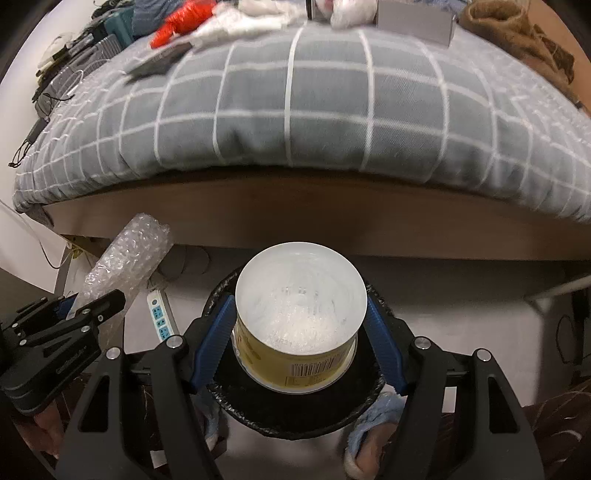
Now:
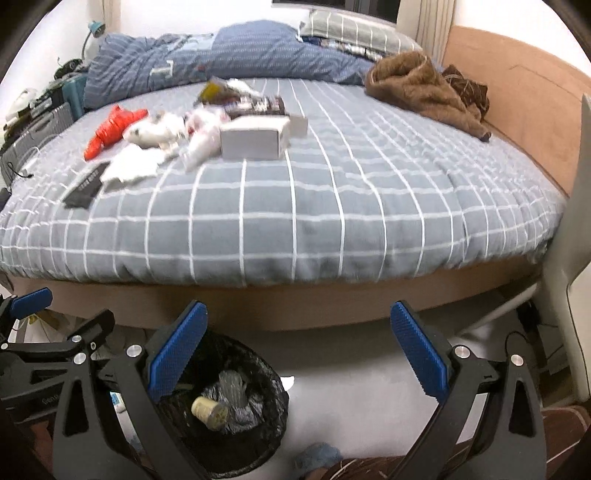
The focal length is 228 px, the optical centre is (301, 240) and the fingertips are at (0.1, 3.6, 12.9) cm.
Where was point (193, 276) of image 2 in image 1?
[367, 151]
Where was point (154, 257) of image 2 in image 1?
[301, 115]
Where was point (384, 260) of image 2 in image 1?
[550, 187]
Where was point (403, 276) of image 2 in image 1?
[554, 211]
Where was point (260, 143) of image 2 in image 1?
[428, 22]
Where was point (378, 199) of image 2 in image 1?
[542, 122]
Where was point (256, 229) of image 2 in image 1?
[460, 105]
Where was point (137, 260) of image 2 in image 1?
[266, 122]
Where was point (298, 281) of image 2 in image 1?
[484, 186]
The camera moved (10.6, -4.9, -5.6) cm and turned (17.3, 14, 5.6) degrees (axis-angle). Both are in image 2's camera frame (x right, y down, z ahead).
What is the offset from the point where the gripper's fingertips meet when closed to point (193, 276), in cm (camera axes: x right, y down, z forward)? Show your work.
Match in image 1: (367, 151)
Lens distortion: too large to triangulate
Depth by eye ≈ 20.0 cm
Right of the camera ≈ -10.4 cm
Down from the camera ≈ 3.4 cm
Offset = (right, down, depth) - fingertips = (-10.4, 3.4, 20.0) - (0.1, 3.6, 12.9) = (-10.5, -0.2, 7.1) cm
Would closing now pinch that exact spot? no
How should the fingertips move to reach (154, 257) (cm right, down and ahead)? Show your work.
Match in image 1: (301, 115)
Lens distortion: too large to triangulate
Depth by eye ≈ 18.7 cm
Right of the camera ≈ -14.2 cm
Down from the camera ≈ 1.6 cm
Offset = (right, down, depth) - fingertips = (-14.2, 1.6, 18.7) - (0.1, 3.6, 12.9) = (-14.3, -2.0, 5.8) cm
Would closing now pinch that exact spot? no
